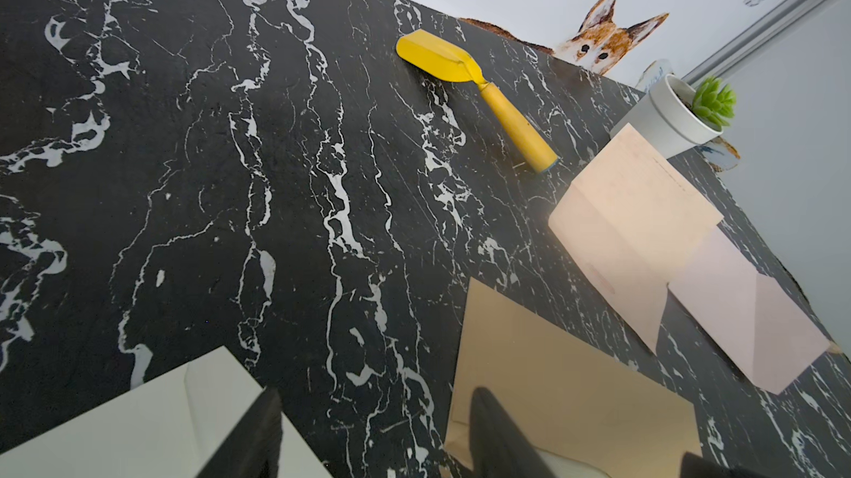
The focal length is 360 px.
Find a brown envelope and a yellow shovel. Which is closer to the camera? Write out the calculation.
Brown envelope: pixel (590, 410), depth: about 26.0 cm
Yellow shovel: pixel (423, 49), depth: about 37.0 cm
Compare the depths: 26.0 < 37.0
Answer: brown envelope
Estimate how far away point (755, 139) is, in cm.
61.2
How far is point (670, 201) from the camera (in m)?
0.403
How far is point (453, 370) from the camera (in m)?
0.230
